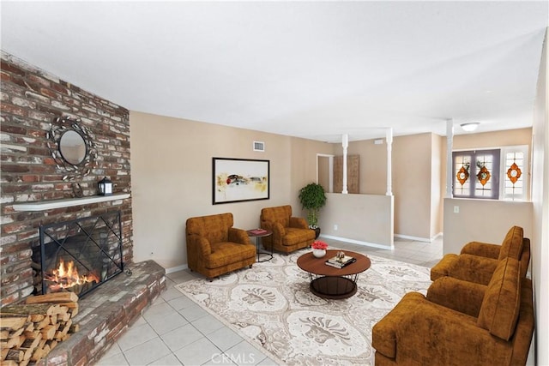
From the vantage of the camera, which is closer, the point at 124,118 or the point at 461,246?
the point at 124,118

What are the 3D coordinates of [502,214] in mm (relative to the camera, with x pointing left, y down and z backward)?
(-3618, 504, -3936)

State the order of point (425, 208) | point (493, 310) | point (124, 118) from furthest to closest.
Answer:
point (425, 208)
point (124, 118)
point (493, 310)

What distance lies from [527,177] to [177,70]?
6980 millimetres

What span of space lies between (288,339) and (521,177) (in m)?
6.13

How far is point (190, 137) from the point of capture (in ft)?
14.5

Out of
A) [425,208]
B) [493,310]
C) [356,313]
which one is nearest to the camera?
[493,310]

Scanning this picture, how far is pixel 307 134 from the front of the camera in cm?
596

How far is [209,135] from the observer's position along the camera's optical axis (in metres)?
4.68

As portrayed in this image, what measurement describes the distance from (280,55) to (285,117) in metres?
2.16

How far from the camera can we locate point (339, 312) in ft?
9.55

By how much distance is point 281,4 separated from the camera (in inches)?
56.8

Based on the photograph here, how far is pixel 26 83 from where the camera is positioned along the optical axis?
7.14 ft

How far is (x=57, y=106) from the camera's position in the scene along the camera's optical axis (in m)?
2.50

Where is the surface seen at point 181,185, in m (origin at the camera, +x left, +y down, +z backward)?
(1.62, 0.04, -4.32)

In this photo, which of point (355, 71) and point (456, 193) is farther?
point (456, 193)

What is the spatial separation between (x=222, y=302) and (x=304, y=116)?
10.0 feet

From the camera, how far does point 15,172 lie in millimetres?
2078

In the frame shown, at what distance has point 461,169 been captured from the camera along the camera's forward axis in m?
6.07

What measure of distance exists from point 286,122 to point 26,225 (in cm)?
374

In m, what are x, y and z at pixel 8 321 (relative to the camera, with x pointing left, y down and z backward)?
(1.88, 0.97, -1.75)

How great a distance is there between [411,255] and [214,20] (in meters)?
5.26
